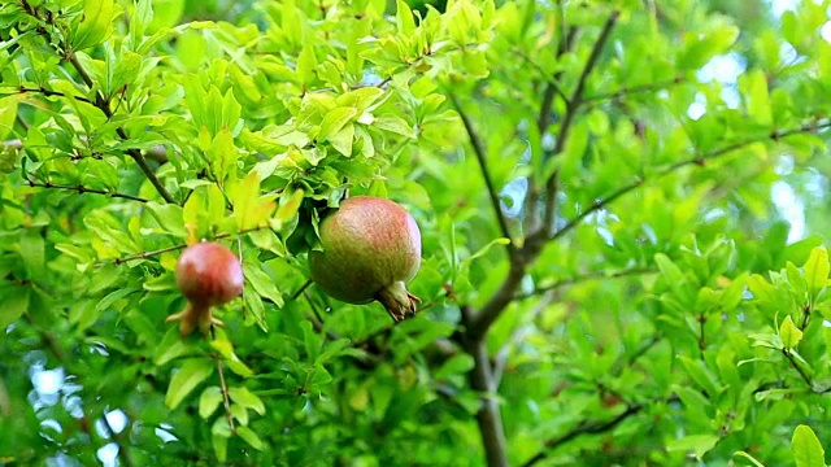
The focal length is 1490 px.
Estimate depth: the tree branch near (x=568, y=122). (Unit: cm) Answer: Around 170.9 cm.
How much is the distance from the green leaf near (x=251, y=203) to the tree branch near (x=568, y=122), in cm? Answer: Roughly 74.7 cm.
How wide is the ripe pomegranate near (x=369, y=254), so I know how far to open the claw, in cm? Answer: Close to 8.7 cm.
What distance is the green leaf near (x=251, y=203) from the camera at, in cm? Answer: 102.9 cm from the camera.
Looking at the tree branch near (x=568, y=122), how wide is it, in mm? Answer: Maybe 12 mm.
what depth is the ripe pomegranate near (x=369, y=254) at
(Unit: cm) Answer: The depth is 108.7 cm.
